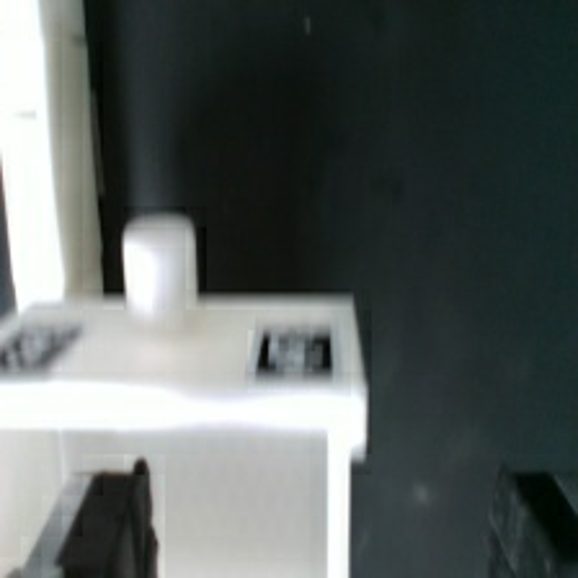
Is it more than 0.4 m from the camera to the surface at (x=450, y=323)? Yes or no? no
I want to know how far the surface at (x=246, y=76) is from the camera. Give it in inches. Looks like 6.8 in.
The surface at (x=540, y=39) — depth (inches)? Approximately 6.5 in.
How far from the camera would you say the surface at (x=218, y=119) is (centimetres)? Its depth is about 17.7 cm.
